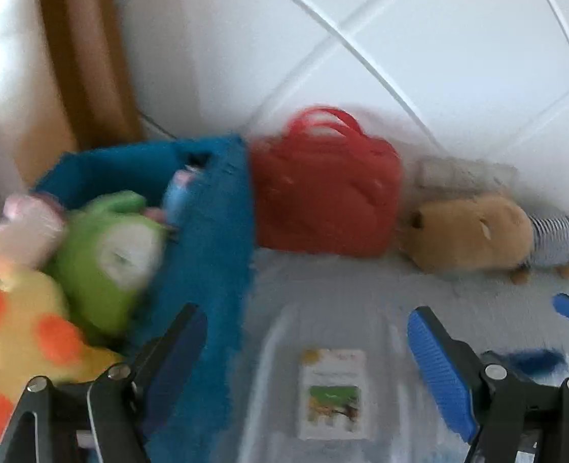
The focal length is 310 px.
pixel [120, 338] or pixel [411, 278] nearer to camera
Pixel [120, 338].

pixel [374, 270] or pixel [534, 370] nearer to camera
Pixel [534, 370].

Can you measure pixel [120, 338] to pixel [280, 80]? [metres]
0.495 metres.

Give me the depth of pixel [322, 304]. [metres]
0.579 metres.

Could you estimate how far pixel [280, 80] is from the camera? [metres]
0.529 metres.

Find the real distance, not the image one, between pixel [392, 314] and pixel [374, 270]. [metres]
0.110 metres.

Report the depth value at pixel [392, 314]. [metres]
0.548 metres.

